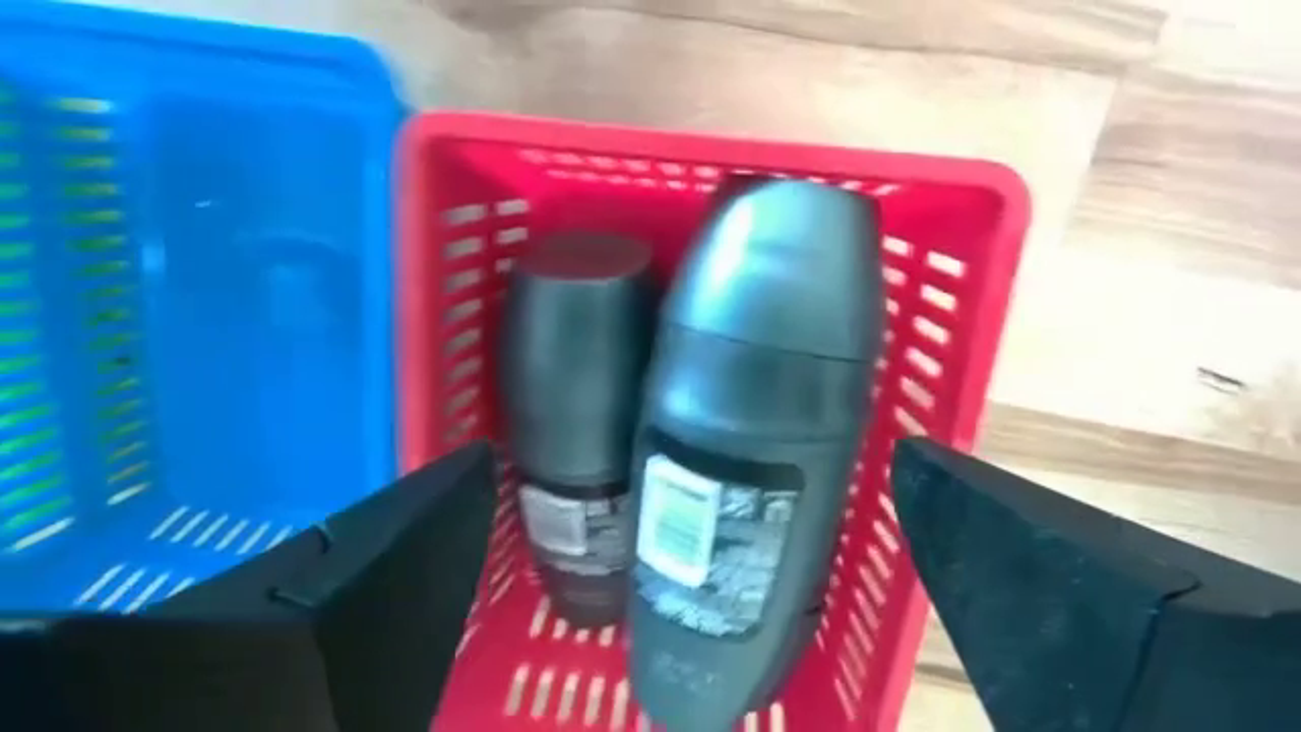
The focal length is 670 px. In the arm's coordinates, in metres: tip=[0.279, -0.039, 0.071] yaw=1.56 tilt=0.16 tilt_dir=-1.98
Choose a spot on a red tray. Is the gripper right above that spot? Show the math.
Red tray: at (513, 179)
Spot straight below the gripper: (715, 445)
Offset right in the image ≈ -0.050 m
Offset up in the image ≈ 0.044 m
Image right, in the arm's axes = (cos(yaw), sin(yaw)) = (cos(1.56), sin(1.56)) = (0.011, 1.000)
Image up, in the arm's axes = (-sin(yaw), cos(yaw)) = (-1.000, 0.011)
Move = offset right × image right + offset up × image up = -0.050 × (0.011, 1.000) + 0.044 × (-1.000, 0.011) = (-0.045, -0.050) m
Goal = tip + move = (0.279, -0.039) + (-0.045, -0.050) = (0.234, -0.089) m
Distance to move = √((-0.045)² + (-0.050)²) = 0.067 m
Lined up (within 0.02 m)? 0.067 ≥ 0.02, so no
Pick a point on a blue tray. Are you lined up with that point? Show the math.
Blue tray: at (196, 133)
Spot straight below the gripper: (715, 445)
Offset right in the image ≈ -0.147 m
Offset up in the image ≈ 0.056 m
Image right, in the arm's axes = (cos(yaw), sin(yaw)) = (cos(1.56), sin(1.56)) = (0.011, 1.000)
Image up, in the arm's axes = (-sin(yaw), cos(yaw)) = (-1.000, 0.011)
Move = offset right × image right + offset up × image up = -0.147 × (0.011, 1.000) + 0.056 × (-1.000, 0.011) = (-0.058, -0.146) m
Goal = tip + move = (0.279, -0.039) + (-0.058, -0.146) = (0.221, -0.185) m
Distance to move = √((-0.058)² + (-0.146)²) = 0.157 m
Lined up (within 0.02 m)? 0.157 ≥ 0.02, so no
